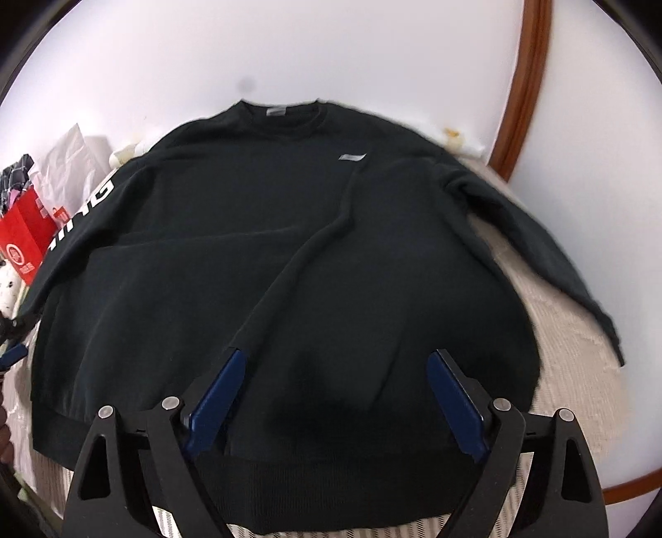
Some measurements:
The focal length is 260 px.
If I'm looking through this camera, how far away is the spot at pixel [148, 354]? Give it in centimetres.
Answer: Roughly 15.9 centimetres
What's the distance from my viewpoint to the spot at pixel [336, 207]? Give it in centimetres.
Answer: Roughly 28.0 centimetres
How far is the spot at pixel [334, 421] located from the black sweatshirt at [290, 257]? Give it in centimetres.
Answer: Roughly 14.5 centimetres
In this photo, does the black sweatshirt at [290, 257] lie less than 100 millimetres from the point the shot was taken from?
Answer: Nope
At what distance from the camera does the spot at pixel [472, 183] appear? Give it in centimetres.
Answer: Roughly 27.6 centimetres
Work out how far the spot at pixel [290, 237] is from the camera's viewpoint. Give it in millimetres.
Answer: Roughly 247 millimetres
